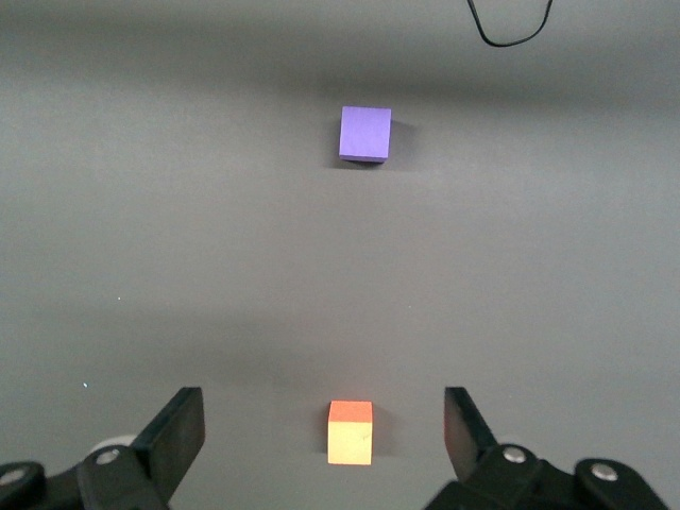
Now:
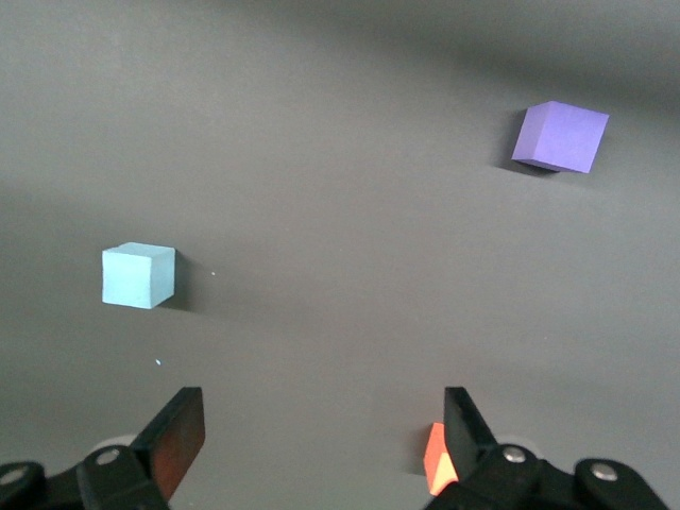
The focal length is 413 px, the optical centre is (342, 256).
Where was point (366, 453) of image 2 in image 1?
[277, 439]
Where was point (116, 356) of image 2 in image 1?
[49, 383]
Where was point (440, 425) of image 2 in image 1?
[337, 402]
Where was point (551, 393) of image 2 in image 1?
[427, 357]
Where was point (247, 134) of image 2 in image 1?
[126, 176]
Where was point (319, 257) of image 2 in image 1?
[202, 268]
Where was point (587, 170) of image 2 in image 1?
[385, 155]
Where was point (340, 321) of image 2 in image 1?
[230, 320]
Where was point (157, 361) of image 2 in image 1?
[84, 382]
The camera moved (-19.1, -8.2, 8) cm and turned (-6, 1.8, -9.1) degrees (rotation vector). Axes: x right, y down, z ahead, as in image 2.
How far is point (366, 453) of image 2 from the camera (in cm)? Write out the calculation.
In image 1: (277, 439)
Lens distortion: small
With the camera's turn undone = (277, 439) rotated by (6, -1.8, 9.1) degrees = (242, 378)
Disparity in x = 242 - 366 = -124 px
Pixels from centre = 242 - 342 = -100 px
Depth = (focal length · move right - pixels from centre · move ahead) / disparity = (413 · (-19.1) - (-100) · 8) / (-124) = (-7888.3 - (-800)) / (-124) = -7088.3 / (-124) = 57.2 cm
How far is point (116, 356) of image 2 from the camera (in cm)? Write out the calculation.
In image 1: (49, 383)
Lens distortion: small
With the camera's turn undone = (49, 383) rotated by (6, -1.8, 9.1) degrees = (22, 291)
Disparity in x = 22 - 116 = -94 px
Pixels from centre = 22 - 342 = -320 px
Depth = (focal length · move right - pixels from centre · move ahead) / disparity = (413 · (-19.1) - (-320) · 8) / (-94) = (-7888.3 - (-2560)) / (-94) = -5328.3 / (-94) = 56.7 cm
